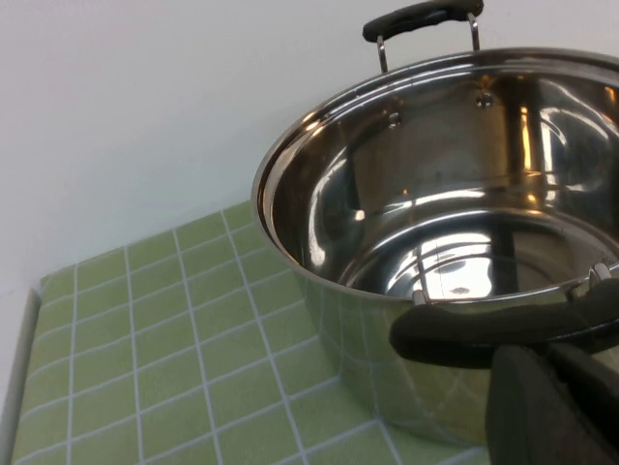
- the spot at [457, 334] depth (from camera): 0.193 m
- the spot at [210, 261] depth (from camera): 0.527 m
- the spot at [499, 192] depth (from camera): 0.428 m
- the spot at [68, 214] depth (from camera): 0.549 m
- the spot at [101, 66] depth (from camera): 0.476 m
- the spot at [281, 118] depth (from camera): 0.540 m
